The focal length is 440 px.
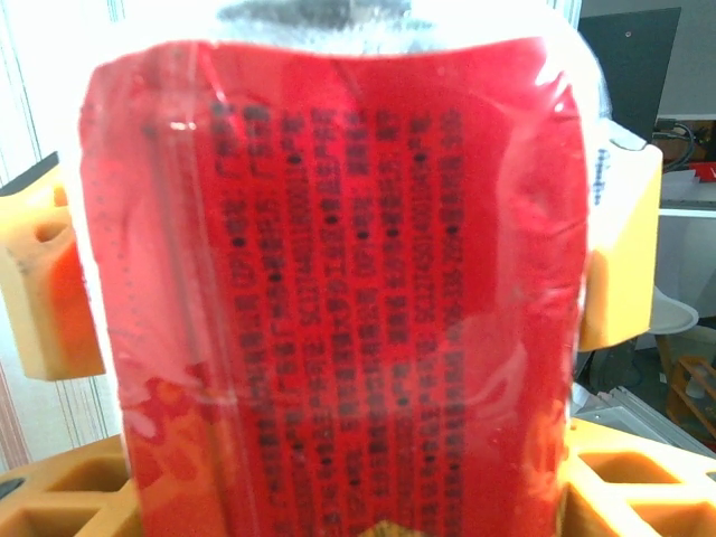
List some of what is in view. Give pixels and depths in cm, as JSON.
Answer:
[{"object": "label", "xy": [348, 290], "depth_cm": 5.3}]

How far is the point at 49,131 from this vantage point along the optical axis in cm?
50.0

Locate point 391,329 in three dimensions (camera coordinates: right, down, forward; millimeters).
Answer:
(5, 8, 53)

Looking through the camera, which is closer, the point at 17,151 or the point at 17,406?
the point at 17,151

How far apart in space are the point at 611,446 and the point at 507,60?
6.2 centimetres

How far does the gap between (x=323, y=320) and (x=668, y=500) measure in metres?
0.05

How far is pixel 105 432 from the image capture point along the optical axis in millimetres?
634

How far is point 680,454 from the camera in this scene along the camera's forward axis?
67 mm

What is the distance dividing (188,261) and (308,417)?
2.4cm

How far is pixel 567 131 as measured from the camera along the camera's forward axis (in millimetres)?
48

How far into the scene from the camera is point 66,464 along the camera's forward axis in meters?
0.07

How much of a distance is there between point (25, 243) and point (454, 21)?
0.06 meters

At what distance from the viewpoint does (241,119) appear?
4.9cm

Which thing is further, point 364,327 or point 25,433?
point 25,433

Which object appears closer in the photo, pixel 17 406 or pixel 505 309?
pixel 505 309

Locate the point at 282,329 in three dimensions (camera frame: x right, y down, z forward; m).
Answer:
(-0.009, 0.008, 0.053)

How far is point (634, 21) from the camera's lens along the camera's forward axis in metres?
0.65

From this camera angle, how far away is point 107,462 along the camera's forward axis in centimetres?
7.1
